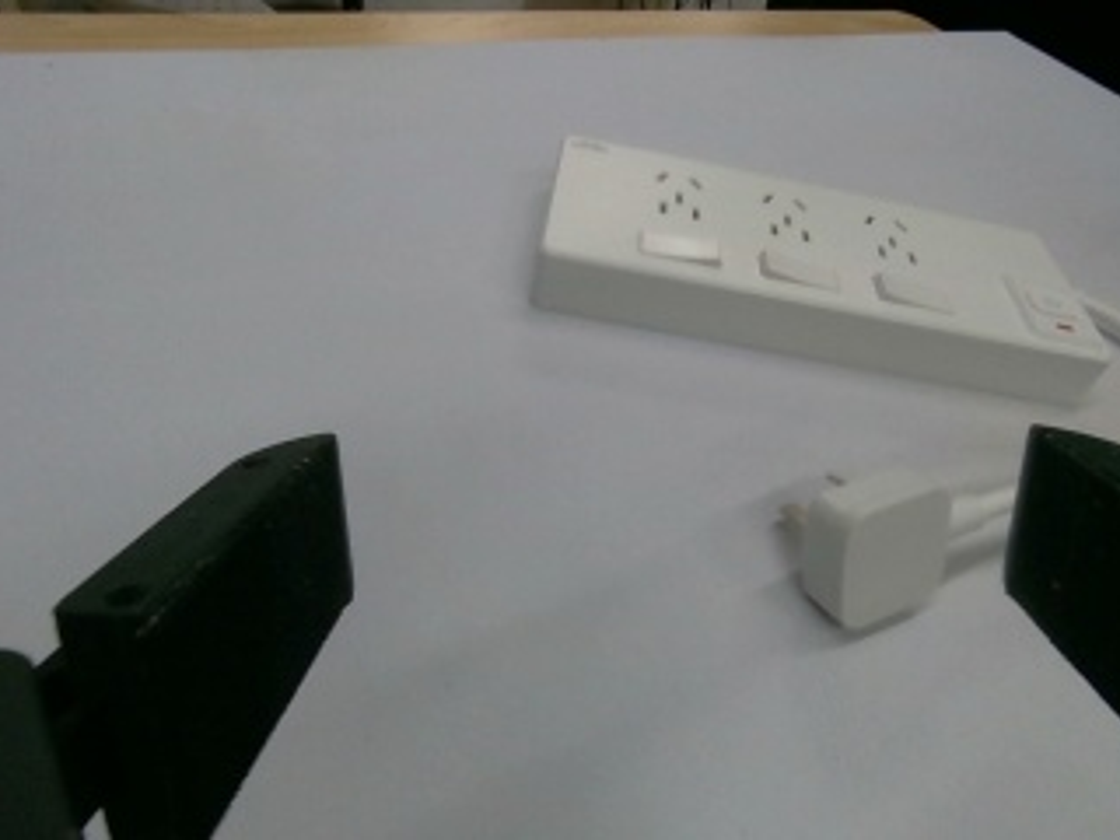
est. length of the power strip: 209 mm
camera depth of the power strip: 268 mm
